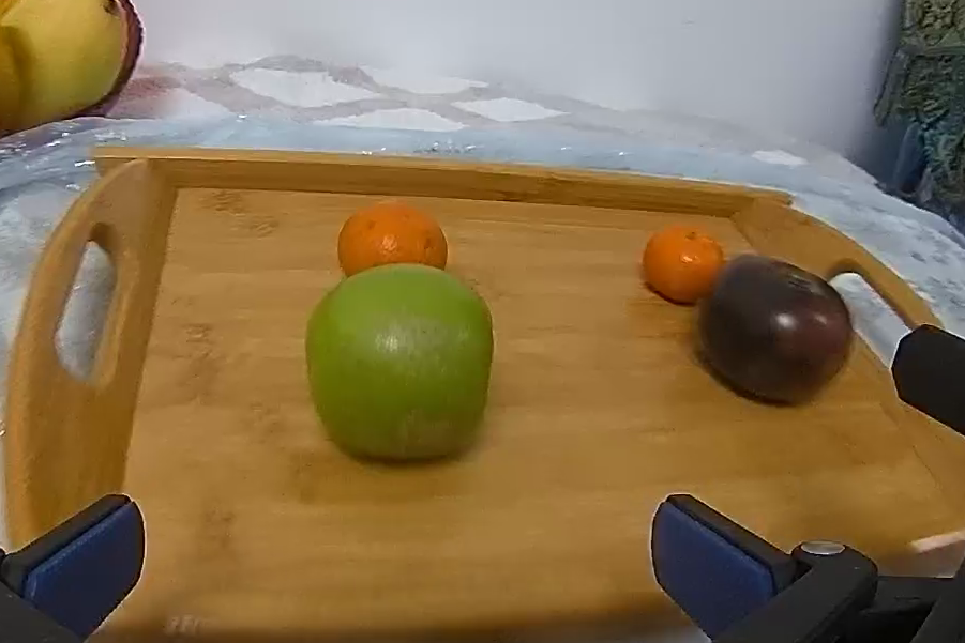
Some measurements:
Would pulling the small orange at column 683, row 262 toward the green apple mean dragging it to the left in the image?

yes

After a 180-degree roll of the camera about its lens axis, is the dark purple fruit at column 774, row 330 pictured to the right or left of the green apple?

left

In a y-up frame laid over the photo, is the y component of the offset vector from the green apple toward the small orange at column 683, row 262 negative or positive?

positive

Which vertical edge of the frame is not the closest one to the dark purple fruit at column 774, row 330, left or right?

left

